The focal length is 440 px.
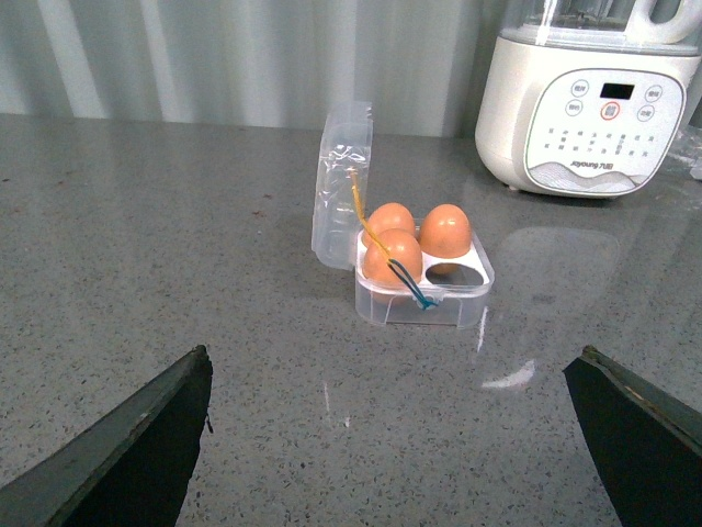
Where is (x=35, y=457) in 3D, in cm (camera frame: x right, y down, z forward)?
(-16.1, 9.5, 22.1)

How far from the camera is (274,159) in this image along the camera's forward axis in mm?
621

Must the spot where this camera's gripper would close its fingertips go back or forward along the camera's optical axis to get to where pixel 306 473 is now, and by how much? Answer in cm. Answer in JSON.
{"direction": "forward", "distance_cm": 11.9}

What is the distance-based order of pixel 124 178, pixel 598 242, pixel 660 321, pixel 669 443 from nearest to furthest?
pixel 669 443 → pixel 660 321 → pixel 598 242 → pixel 124 178

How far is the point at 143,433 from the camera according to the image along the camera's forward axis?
7.1 centimetres

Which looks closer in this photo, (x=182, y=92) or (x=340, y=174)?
(x=340, y=174)

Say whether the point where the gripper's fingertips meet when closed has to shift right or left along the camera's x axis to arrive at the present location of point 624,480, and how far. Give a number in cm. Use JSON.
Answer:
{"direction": "right", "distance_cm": 4.4}

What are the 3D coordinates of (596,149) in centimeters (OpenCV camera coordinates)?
(26.9, -13.1, 47.5)

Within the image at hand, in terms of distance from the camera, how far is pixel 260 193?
514mm

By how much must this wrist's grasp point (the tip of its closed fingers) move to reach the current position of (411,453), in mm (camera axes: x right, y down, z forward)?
(24, 77, 132)

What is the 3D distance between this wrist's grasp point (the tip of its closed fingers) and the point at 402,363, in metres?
0.194

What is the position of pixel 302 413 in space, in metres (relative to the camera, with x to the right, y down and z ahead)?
(-0.028, 0.082, 0.252)

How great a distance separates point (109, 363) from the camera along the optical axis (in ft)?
0.908

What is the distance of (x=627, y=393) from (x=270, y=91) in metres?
0.747

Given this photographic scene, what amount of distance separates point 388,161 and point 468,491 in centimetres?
49.6

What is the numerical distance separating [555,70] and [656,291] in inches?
9.49

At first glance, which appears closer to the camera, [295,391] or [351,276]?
[295,391]

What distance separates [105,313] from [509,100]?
46.3cm

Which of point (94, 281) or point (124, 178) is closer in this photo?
point (94, 281)

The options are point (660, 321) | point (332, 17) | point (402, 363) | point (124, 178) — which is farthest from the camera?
point (332, 17)

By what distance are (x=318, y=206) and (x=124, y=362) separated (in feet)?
0.526

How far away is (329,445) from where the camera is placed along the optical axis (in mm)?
235

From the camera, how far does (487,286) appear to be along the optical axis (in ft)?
1.024

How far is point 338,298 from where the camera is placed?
13.70 inches

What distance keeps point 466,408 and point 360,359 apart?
2.90 inches

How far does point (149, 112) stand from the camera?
2.476 ft

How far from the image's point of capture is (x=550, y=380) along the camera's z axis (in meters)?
0.283
